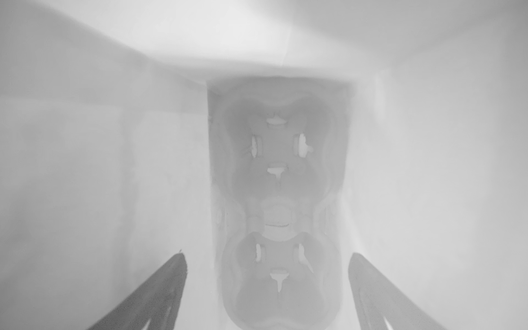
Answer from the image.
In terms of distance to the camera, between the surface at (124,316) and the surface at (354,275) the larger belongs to the surface at (354,275).
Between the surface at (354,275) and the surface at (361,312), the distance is 0.5 in.
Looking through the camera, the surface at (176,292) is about 3.6 in away.
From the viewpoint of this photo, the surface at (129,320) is 2.4 in away.
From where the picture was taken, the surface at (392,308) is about 2.4 in away.
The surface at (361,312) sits 3.2 in from the camera.
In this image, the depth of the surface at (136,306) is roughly 2.6 in.
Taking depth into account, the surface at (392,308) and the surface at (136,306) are 3.5 in apart.
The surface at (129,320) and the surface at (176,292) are 1.2 in apart.
